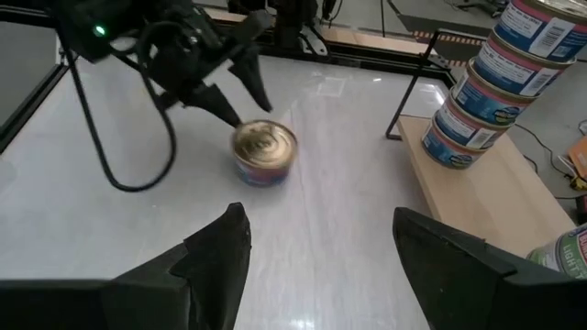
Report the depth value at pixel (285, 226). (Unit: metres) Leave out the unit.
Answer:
0.360
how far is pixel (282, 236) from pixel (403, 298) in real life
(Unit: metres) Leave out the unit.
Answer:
0.152
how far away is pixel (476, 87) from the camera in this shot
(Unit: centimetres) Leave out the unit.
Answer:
34.1
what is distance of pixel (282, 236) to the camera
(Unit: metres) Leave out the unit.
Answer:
0.351
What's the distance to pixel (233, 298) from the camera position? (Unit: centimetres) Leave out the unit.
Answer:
8.5
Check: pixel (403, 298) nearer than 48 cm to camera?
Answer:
Yes
